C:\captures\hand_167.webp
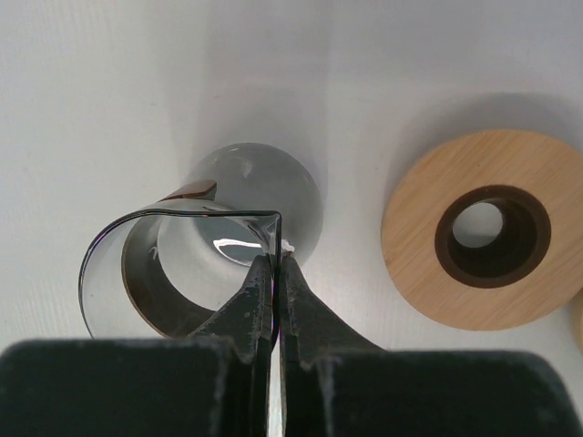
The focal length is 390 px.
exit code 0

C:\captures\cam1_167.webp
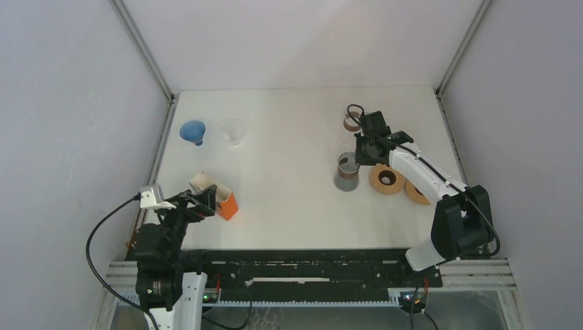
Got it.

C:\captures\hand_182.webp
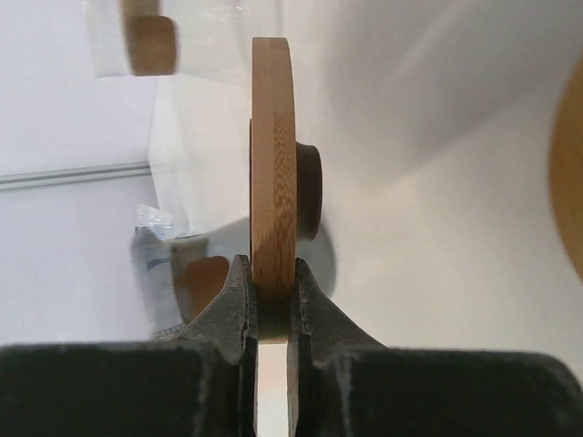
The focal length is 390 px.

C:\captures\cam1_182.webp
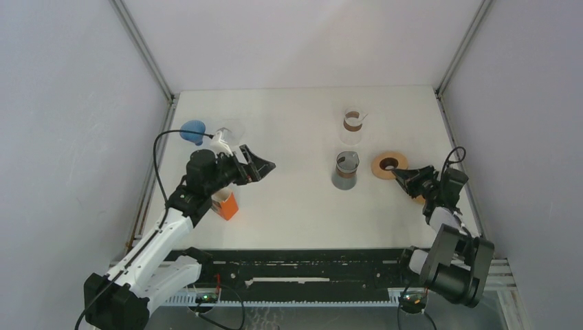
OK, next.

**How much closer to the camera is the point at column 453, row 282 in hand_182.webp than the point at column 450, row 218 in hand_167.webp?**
0.031 m.

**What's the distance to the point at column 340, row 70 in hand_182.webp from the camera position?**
0.242 m.

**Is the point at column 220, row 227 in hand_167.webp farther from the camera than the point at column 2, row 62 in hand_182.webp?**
No.

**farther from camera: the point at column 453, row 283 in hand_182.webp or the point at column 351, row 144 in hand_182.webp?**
The point at column 351, row 144 in hand_182.webp.

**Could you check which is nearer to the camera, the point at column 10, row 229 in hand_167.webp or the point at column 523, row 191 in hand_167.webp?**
The point at column 523, row 191 in hand_167.webp.

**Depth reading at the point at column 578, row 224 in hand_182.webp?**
0.115 m.

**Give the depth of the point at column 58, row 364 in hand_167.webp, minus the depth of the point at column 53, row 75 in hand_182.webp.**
-0.621 m.

